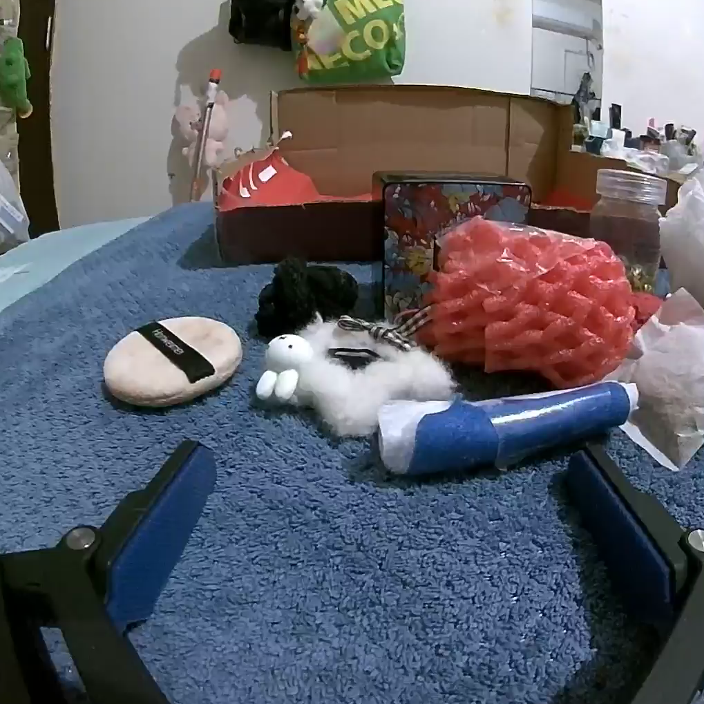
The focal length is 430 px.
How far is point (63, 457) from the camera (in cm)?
9.9
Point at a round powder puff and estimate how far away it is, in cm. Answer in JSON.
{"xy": [141, 376], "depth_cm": 12.4}
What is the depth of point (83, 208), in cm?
126.0
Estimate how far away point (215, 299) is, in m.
0.21
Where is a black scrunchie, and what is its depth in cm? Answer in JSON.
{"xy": [298, 292], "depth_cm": 16.8}
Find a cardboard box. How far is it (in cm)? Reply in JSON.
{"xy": [352, 132], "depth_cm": 47.0}
